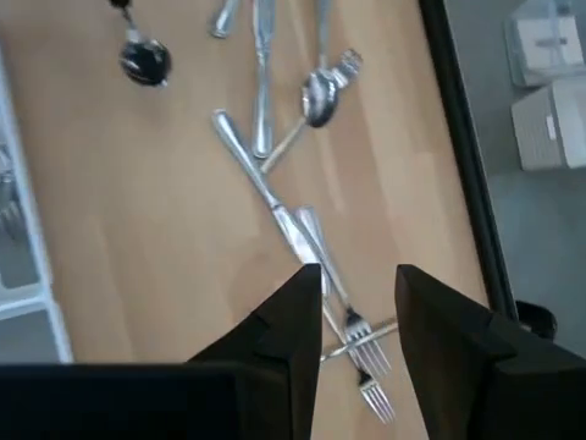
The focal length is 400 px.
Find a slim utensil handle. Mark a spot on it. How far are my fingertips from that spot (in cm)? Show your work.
Where the fingertips would meet: at (359, 288), depth ≈ 10.9 cm
Slim utensil handle: at (224, 124), depth ≈ 39.5 cm
Ahead = object depth − fingertip depth = 39.5 − 10.9 = 28.6 cm
Right of the fingertips ≈ -10.6 cm
Down from the fingertips ≈ -11.4 cm
Distance = √(ahead² + right² + down²) = √(28.6² + (-10.6)² + (-11.4)²) = 32.6 cm
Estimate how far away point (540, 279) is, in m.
1.550
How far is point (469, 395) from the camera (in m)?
0.066
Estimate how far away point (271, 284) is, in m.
0.404
